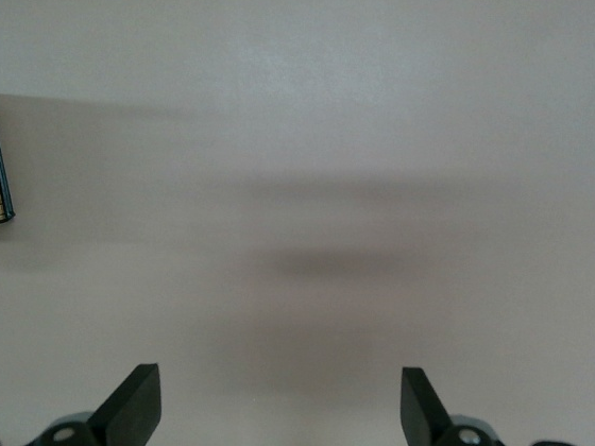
Question: Find the distance between point (496,273) and the camera. (Unit: meters)
Answer: 0.522 m

Question: Is the distance from the camera to point (181,127) smaller than the distance from the camera to point (115,408)?
Answer: no

Question: Looking at this photo, what's the depth of point (134,146), in meters?
Answer: 0.514 m

